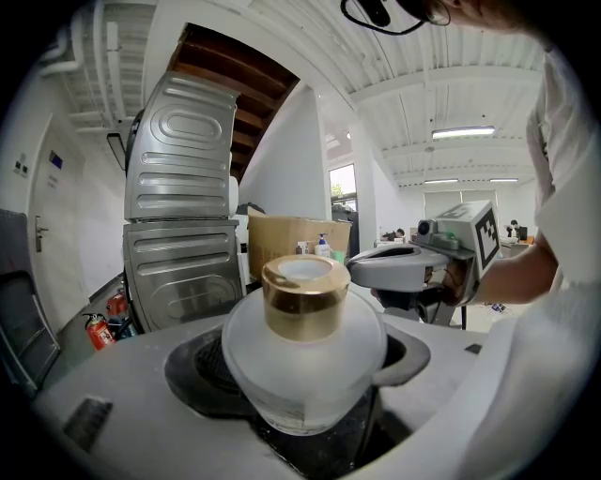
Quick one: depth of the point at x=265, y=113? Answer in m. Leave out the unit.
1.37

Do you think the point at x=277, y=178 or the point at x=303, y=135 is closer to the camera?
point at x=303, y=135

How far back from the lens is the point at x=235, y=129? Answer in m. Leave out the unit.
1.40

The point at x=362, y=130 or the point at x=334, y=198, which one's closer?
point at x=362, y=130

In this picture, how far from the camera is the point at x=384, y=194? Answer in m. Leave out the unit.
5.42

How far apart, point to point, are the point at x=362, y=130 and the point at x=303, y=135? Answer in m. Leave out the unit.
1.04

